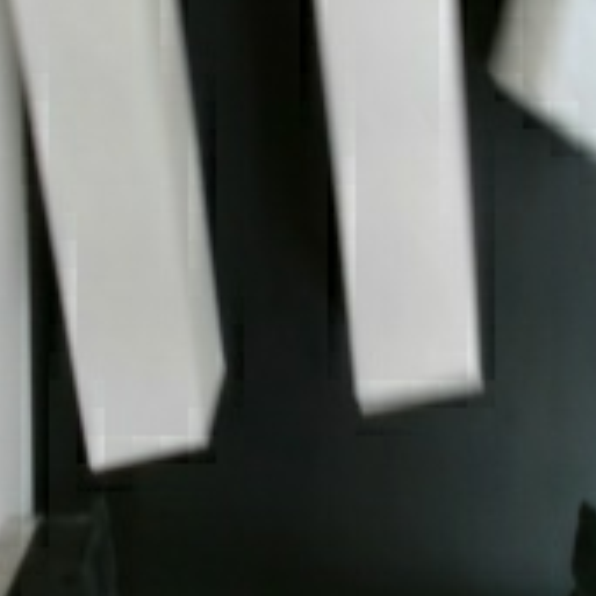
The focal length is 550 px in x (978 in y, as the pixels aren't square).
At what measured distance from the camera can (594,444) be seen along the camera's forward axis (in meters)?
0.171

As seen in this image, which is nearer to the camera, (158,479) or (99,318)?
(99,318)

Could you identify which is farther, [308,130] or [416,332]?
[308,130]

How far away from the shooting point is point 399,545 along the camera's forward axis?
0.179 m

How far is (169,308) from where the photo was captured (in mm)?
136

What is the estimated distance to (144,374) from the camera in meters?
0.139

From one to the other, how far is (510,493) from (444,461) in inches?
0.86

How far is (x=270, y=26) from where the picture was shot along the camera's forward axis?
0.511 feet

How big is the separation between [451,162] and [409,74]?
0.016 meters

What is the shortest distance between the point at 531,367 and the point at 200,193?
10.5 cm

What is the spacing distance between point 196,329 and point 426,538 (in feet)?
0.280

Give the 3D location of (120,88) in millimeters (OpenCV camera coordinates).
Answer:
(-42, -28, 129)

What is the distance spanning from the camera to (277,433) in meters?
0.174

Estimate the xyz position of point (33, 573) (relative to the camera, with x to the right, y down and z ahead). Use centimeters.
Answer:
(-3.4, 2.0, 7.1)

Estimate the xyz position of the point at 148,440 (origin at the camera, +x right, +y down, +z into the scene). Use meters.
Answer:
(-0.038, 0.020, 0.141)

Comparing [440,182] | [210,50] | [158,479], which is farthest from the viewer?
[158,479]

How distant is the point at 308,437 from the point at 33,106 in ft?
0.307

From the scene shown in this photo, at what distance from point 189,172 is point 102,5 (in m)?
0.035

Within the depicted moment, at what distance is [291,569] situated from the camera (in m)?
0.181

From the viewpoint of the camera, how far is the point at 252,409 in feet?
0.569

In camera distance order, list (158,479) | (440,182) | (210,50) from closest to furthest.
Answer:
(440,182) < (210,50) < (158,479)

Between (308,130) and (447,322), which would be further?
(308,130)

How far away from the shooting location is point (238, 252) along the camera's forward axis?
0.166m
